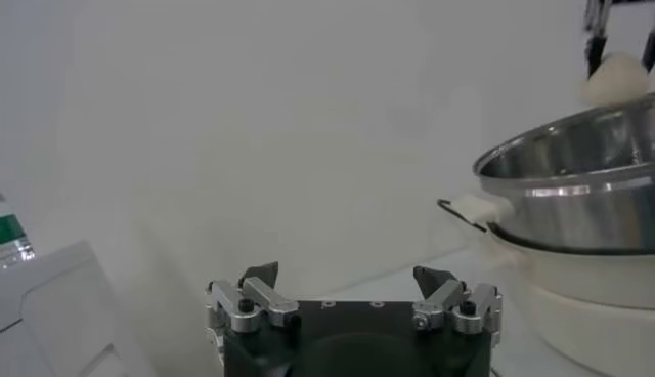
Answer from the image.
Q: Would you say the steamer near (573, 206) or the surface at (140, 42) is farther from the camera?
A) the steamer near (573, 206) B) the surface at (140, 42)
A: B)
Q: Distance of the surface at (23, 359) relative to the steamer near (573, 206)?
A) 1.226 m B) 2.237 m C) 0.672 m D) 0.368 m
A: C)
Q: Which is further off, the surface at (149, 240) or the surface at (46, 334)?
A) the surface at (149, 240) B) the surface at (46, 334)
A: A)
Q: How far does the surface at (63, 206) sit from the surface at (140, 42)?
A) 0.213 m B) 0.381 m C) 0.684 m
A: B)
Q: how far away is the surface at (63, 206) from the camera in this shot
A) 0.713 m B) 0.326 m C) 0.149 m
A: A)
